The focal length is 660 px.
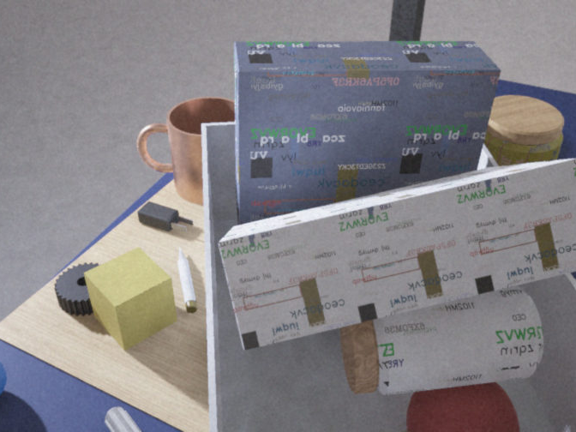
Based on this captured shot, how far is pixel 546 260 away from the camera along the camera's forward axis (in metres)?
0.367

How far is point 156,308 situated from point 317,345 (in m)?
0.142

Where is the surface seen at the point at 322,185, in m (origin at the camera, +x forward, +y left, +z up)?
(0.538, -0.028, 0.025)

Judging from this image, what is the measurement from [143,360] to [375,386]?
23.2cm

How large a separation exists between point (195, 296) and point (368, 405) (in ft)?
0.639

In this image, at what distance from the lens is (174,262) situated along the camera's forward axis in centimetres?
65.7

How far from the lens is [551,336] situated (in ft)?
1.628

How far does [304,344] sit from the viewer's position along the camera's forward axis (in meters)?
0.570

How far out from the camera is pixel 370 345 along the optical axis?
15.79 inches

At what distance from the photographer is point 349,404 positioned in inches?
20.49

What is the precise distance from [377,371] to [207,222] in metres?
0.185

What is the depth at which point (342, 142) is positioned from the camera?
517 mm

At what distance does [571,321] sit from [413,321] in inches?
5.45

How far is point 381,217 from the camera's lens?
364 millimetres

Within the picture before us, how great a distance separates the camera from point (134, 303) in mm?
546

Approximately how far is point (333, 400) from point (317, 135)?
0.211 meters

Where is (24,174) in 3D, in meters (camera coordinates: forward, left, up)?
(2.299, 0.915, 0.144)

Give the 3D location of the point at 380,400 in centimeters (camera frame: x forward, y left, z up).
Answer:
(52.3, -7.3, -14.7)
